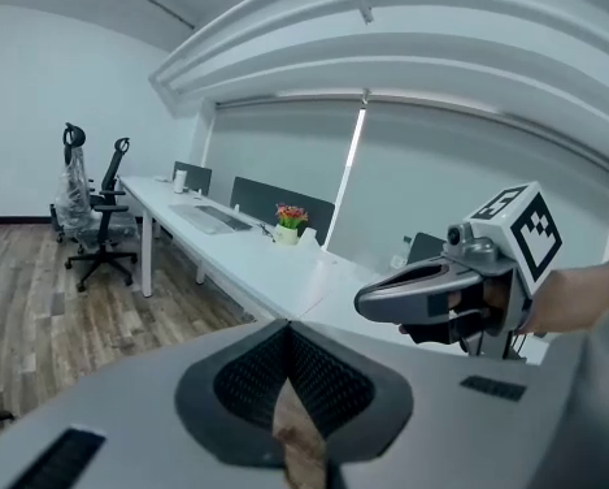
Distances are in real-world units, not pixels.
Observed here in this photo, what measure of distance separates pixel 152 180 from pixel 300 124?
5.525ft

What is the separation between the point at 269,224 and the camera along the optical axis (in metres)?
1.18

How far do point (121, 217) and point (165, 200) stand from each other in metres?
0.61

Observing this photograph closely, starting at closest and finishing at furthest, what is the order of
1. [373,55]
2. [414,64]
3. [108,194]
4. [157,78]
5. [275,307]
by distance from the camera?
[275,307], [414,64], [373,55], [108,194], [157,78]

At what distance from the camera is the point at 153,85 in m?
1.65

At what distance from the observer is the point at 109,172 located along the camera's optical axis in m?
1.37

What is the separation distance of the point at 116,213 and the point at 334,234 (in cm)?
181.3

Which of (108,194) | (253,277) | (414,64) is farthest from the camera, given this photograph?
(108,194)

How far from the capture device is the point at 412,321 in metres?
0.15

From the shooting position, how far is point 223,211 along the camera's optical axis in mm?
1215

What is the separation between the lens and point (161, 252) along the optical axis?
1.85 meters

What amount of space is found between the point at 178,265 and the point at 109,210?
0.95m

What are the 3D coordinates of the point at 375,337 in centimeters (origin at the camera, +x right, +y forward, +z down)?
(17.7, 45.6, 23.0)

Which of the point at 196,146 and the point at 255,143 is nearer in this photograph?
the point at 255,143

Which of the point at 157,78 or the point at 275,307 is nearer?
the point at 275,307

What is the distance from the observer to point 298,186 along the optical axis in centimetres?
142.5

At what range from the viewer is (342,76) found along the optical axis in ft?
3.29

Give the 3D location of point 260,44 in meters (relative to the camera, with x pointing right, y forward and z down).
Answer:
(-0.319, 1.078, -1.579)

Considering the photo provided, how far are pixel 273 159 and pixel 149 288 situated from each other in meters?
1.42

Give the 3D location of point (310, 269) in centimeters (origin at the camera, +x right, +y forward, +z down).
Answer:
(2.5, 75.2, 9.7)

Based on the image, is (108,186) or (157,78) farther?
(157,78)

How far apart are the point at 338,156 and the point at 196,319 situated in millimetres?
1498

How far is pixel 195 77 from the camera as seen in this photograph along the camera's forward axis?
1579 millimetres
